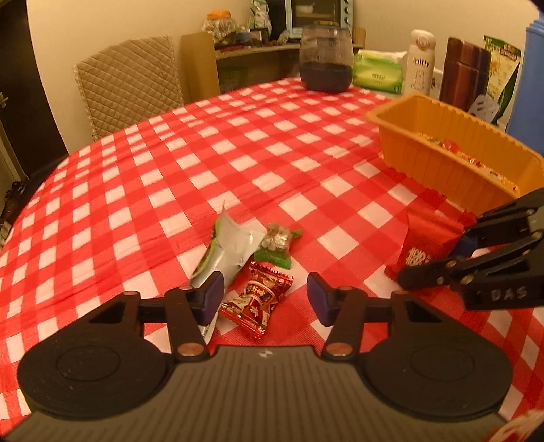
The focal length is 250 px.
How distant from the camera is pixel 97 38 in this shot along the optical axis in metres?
0.75

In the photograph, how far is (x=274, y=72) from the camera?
132.9 centimetres

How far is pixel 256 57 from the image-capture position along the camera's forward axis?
1221mm

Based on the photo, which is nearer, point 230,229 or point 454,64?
point 230,229

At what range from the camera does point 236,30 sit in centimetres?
92.8

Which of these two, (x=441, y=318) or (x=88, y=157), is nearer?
(x=441, y=318)

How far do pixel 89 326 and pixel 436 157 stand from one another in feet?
0.98

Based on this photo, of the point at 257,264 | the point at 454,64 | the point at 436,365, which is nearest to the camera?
the point at 436,365

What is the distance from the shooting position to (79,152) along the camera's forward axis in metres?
0.40

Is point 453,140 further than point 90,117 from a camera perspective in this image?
No

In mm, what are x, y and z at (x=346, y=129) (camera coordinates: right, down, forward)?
(129, -135, 370)

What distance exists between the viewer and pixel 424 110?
0.34 m

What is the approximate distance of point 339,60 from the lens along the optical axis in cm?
45.4

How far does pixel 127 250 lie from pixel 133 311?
0.541 feet

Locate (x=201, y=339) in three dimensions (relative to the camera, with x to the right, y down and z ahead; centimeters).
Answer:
(-1.8, 3.6, 6.5)

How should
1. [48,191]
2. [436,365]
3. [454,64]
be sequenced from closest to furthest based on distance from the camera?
[436,365] → [48,191] → [454,64]

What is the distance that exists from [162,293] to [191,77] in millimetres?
1179

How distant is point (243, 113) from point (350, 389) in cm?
44.7

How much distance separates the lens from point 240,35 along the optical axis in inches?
36.49

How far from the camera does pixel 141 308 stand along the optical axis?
0.275 ft

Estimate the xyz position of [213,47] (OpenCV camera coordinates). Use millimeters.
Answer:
(-190, -621, 782)

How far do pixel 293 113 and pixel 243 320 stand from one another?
369 mm

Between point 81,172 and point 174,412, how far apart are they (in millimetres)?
438
